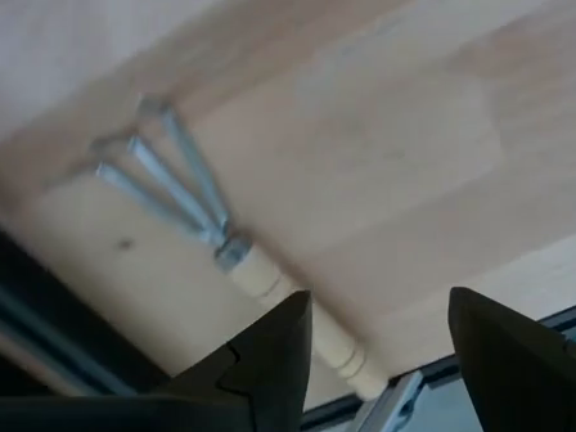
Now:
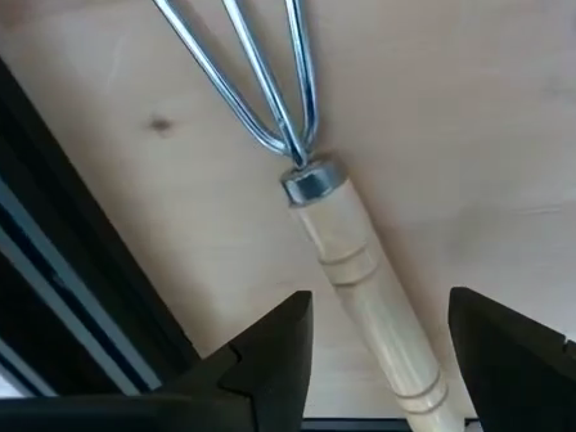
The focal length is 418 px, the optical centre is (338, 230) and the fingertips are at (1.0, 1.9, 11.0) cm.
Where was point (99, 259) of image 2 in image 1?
[104, 345]
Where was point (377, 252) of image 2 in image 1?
[288, 281]
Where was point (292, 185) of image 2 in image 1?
[223, 257]
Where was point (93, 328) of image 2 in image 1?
[107, 393]
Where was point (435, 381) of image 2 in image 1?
[354, 351]
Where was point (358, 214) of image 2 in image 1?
[268, 261]
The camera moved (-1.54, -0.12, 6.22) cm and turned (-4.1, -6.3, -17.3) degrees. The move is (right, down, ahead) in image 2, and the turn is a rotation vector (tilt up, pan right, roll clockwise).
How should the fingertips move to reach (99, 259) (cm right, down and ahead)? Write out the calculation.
Match in image 1: (104, 345)
Lens distortion: small
Without the rotation = (104, 345) rotated by (4.1, 6.3, 17.3) degrees = (145, 246)
Disparity in x = 145 − 99 = 46 px
Pixels from centre = 145 − 338 = -193 px
Depth = (focal length × move right − pixels from centre × move ahead) ÷ disparity = (418 × (-1.54) − (-193) × 6.22) ÷ 46 = (-643.72 − (-1200.46)) ÷ 46 = 556.74 ÷ 46 = 12.1 cm
Right of the camera = (x − centre x) × depth ÷ focal length = (99 − 338) × 12.1 ÷ 418 = -6.9 cm
Down from the camera = (y − centre y) × depth ÷ focal length = (259 − 230) × 12.1 ÷ 418 = 0.8 cm
Offset = (right, down, depth) − fingertips = (-6.9, 0.8, 12.1) − (1.0, 1.9, 11.0) = (-7.9, -1.1, 1.1) cm
Between the fingers? no
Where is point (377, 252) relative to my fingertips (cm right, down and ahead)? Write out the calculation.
Match in image 1: (288, 281)
Lens distortion: small
Without the rotation = (288, 281) rotated by (4.1, 6.3, 17.3) degrees = (325, 241)
Disparity in x = 325 − 377 = -52 px
Pixels from centre = 325 − 338 = -13 px
Depth = (focal length × move right − pixels from centre × move ahead) ÷ disparity = (418 × (-1.54) − (-13) × 6.22) ÷ (-52) = (-643.72 − (-80.86)) ÷ (-52) = -562.86 ÷ (-52) = 10.8 cm
Right of the camera = (x − centre x) × depth ÷ focal length = (377 − 338) × 10.8 ÷ 418 = 1.0 cm
Down from the camera = (y − centre y) × depth ÷ focal length = (252 − 230) × 10.8 ÷ 418 = 0.6 cm
Offset = (right, down, depth) − fingertips = (1.0, 0.6, 10.8) − (1.0, 1.9, 11.0) = (0.0, -1.3, -0.2) cm
Between the fingers? maybe
